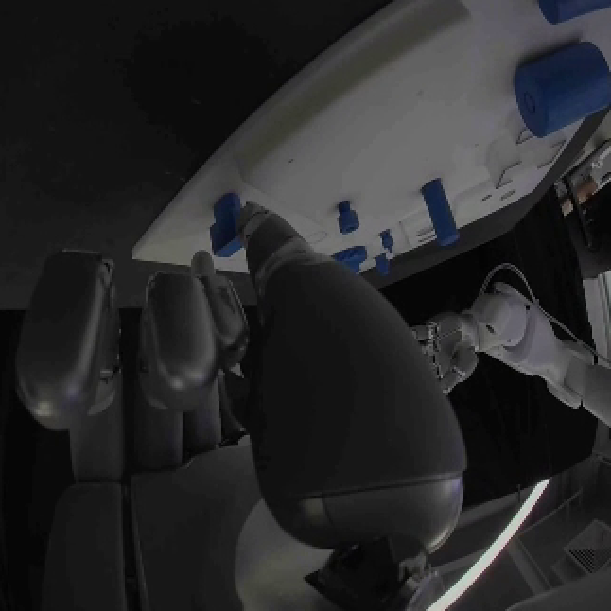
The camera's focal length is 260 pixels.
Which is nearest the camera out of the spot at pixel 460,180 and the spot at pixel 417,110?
the spot at pixel 417,110
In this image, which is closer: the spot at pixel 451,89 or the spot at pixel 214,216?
the spot at pixel 451,89
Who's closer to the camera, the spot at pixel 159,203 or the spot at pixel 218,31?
the spot at pixel 218,31
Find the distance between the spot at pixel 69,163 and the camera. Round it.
about 3 inches
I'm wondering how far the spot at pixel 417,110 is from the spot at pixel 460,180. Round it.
about 6 inches
